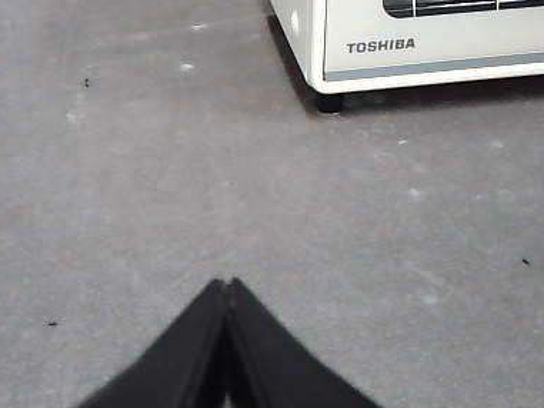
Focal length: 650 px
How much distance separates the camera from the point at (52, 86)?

roughly 463 mm

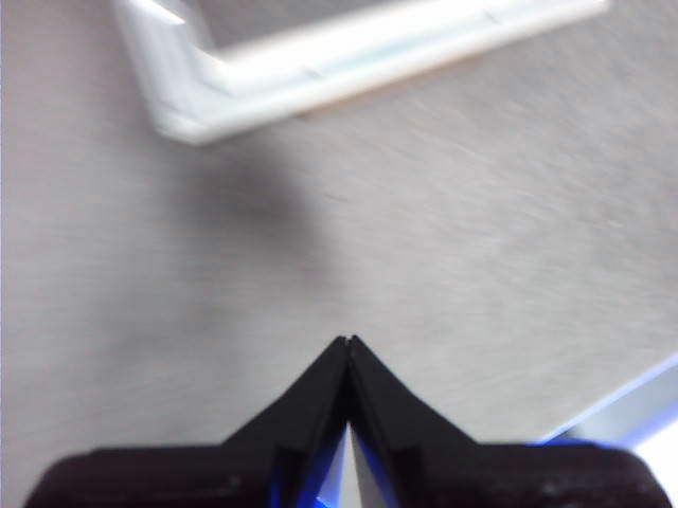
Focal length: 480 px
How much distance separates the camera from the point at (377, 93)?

roughly 328 mm

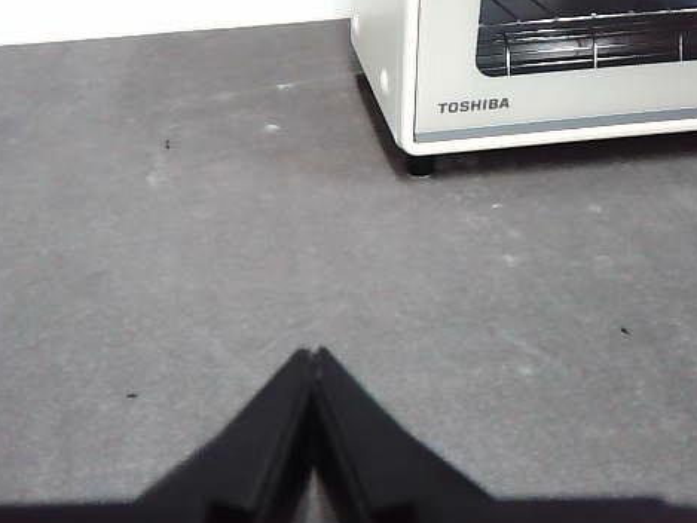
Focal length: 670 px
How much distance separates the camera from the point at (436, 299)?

roughly 328 mm

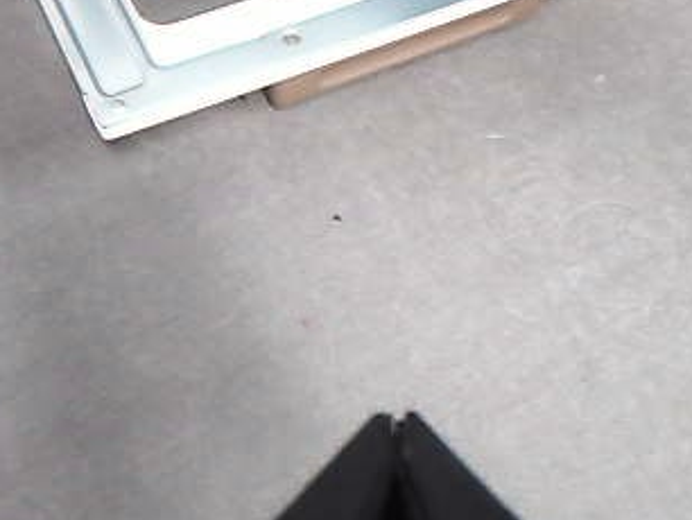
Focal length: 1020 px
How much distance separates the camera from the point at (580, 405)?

roughly 401 mm

